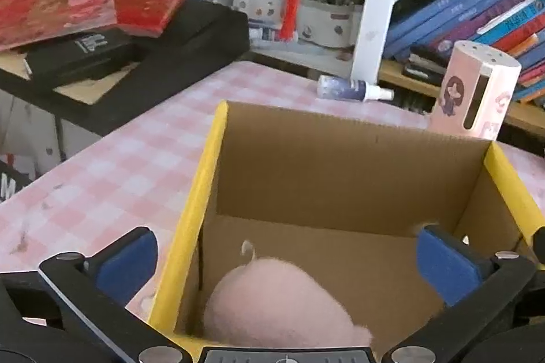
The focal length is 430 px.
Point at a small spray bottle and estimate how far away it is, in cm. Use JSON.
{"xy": [350, 87], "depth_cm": 63.5}
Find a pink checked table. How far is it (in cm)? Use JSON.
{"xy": [102, 179], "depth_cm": 40.1}
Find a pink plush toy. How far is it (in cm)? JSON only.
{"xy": [280, 306], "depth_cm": 23.0}
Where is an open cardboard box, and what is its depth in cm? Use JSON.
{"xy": [507, 170], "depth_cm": 31.4}
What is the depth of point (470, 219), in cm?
36.2
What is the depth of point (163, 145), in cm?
47.0
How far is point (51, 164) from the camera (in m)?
1.156
